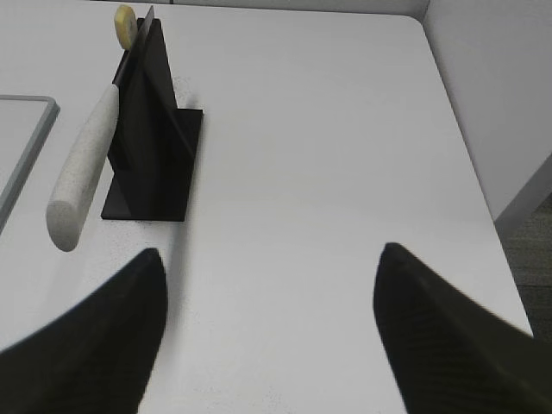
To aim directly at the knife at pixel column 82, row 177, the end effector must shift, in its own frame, down.
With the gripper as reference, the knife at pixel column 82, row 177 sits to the left.
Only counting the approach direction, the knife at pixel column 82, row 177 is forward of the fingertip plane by 5.3 in.
